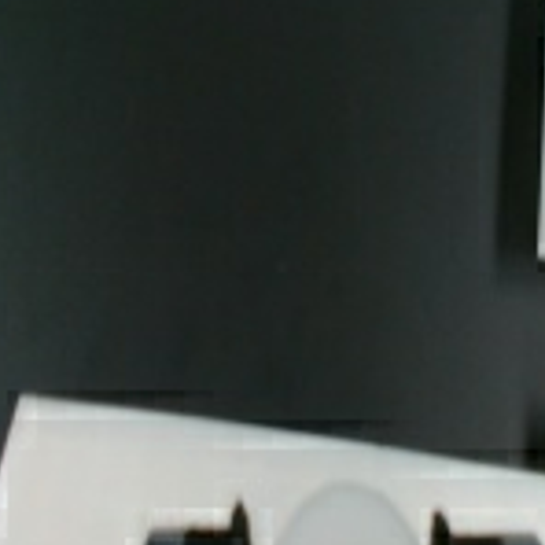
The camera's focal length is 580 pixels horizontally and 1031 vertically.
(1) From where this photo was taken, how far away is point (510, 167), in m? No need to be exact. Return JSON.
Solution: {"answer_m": 0.25}
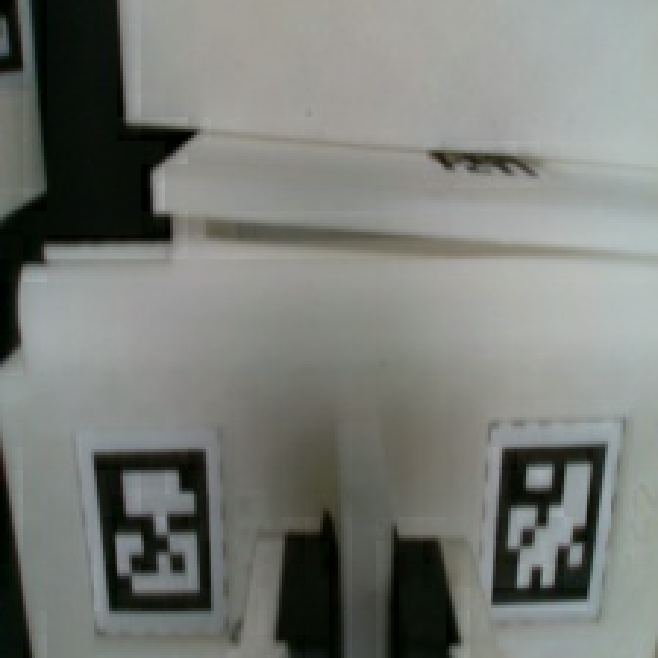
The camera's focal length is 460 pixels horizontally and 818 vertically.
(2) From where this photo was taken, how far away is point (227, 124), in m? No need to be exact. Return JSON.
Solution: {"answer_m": 0.10}
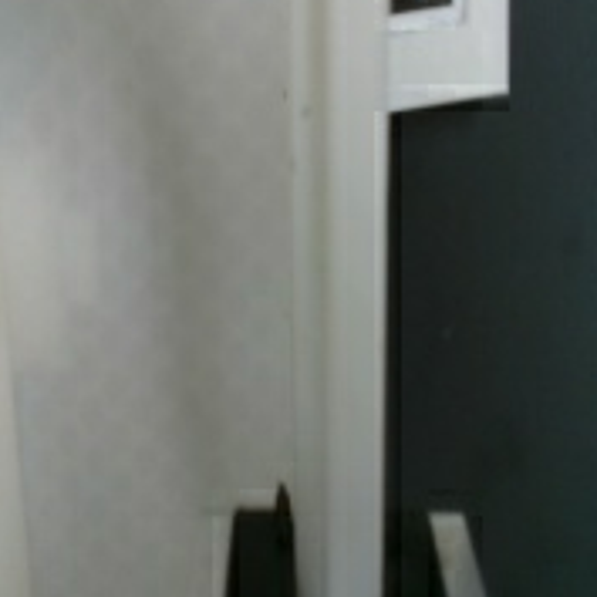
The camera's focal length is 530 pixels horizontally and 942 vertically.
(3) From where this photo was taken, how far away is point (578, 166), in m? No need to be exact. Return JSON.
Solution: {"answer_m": 0.17}
